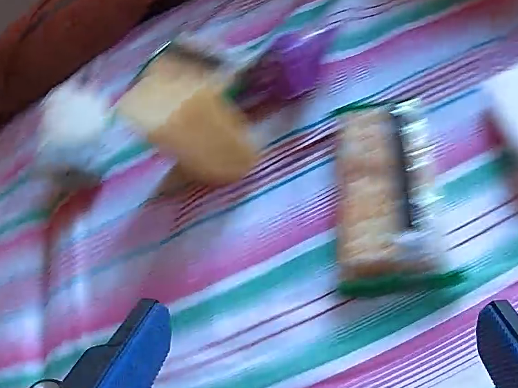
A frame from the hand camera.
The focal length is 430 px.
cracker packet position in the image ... column 384, row 199
